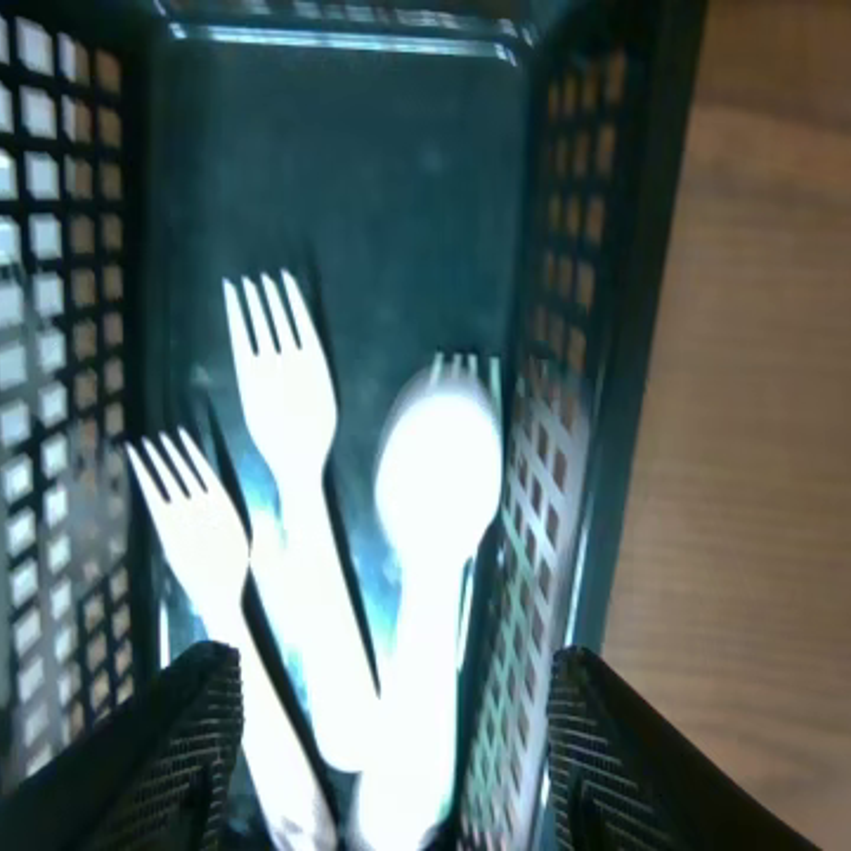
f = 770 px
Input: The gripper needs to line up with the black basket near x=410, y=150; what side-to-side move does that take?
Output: 0.4 centimeters to the right
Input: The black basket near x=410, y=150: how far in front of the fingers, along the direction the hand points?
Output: 14.1 centimeters
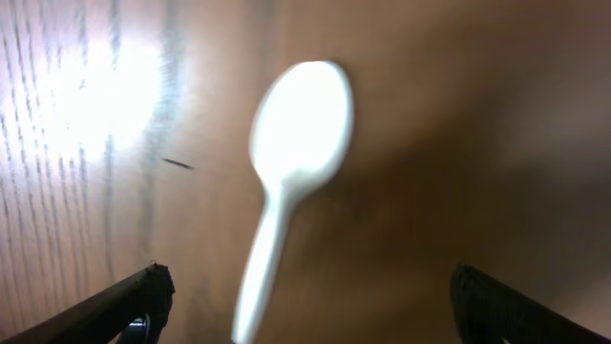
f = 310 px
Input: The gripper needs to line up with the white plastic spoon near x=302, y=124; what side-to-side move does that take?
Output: 0.2 centimeters to the left
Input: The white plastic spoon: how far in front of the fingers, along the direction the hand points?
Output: 7.0 centimeters
